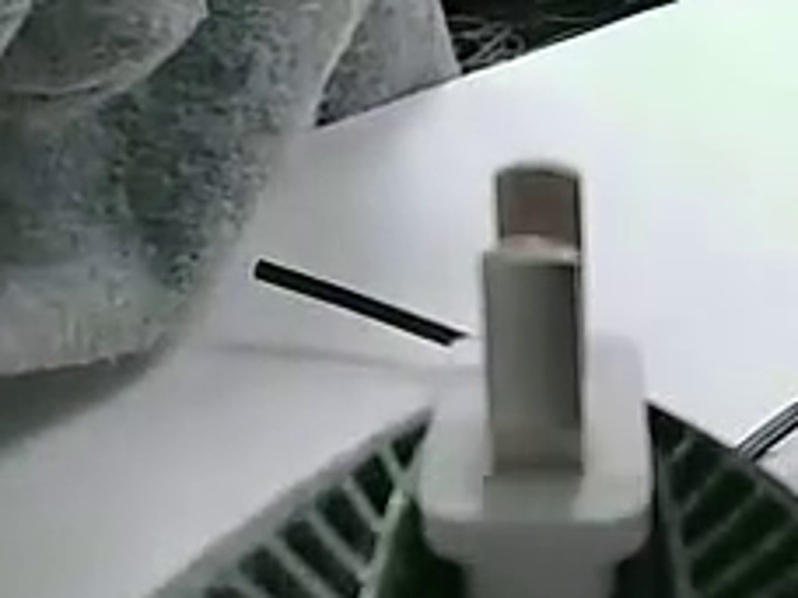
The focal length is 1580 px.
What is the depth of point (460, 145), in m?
0.478
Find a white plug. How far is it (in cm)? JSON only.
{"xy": [537, 445], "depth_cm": 11.6}
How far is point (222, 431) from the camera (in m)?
0.365
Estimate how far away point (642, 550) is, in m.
0.116
